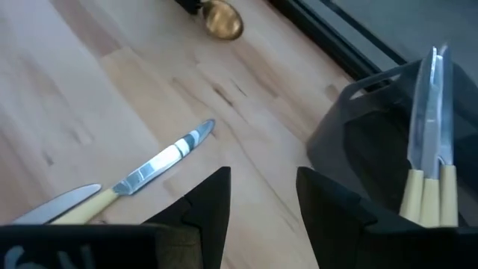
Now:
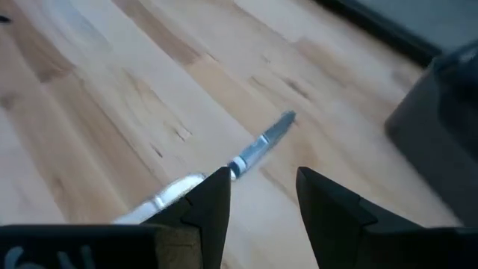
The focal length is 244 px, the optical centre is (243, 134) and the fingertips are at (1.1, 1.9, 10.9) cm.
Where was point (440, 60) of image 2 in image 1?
[351, 87]
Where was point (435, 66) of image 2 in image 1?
[344, 94]
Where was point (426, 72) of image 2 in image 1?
[337, 98]
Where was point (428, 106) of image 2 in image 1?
[336, 135]
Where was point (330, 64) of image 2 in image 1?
[264, 71]
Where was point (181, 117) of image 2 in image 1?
[84, 119]
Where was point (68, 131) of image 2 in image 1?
out of view
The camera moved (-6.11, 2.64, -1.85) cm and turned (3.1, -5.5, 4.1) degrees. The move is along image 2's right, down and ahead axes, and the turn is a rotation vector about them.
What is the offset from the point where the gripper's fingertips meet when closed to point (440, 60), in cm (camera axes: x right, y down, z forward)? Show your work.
Same point in image 1: (351, 87)
Lens distortion: small
Without the rotation = (351, 87) rotated by (-3.1, 5.5, -4.1) degrees = (376, 90)
Parallax in x = 376 - 440 = -64 px
Pixels from centre = 376 - 243 = 133 px
Depth = (focal length × move right - pixels from centre × move ahead) / parallax = (244 × (-6.11) - 133 × (-1.85)) / (-64) = (-1490.84 - (-246.05)) / (-64) = -1244.79 / (-64) = 19.4 cm
Right of the camera ≈ 15.8 cm
Down from the camera ≈ -6.0 cm
Offset = (right, down, depth) - fingertips = (15.8, -6.0, 19.4) - (1.1, 1.9, 10.9) = (14.7, -7.9, 8.5) cm
Between the fingers? no
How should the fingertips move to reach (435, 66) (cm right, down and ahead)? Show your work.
Same point in image 1: (344, 94)
Lens distortion: small
Without the rotation = (344, 94) rotated by (-3.1, 5.5, -4.1) degrees = (369, 98)
Parallax in x = 369 - 435 = -66 px
Pixels from centre = 369 - 243 = 126 px
Depth = (focal length × move right - pixels from centre × move ahead) / parallax = (244 × (-6.11) - 126 × (-1.85)) / (-66) = (-1490.84 - (-233.1)) / (-66) = -1257.74 / (-66) = 19.1 cm
Right of the camera ≈ 15.2 cm
Down from the camera ≈ -5.4 cm
Offset = (right, down, depth) - fingertips = (15.2, -5.4, 19.1) - (1.1, 1.9, 10.9) = (14.1, -7.3, 8.2) cm
Between the fingers? no
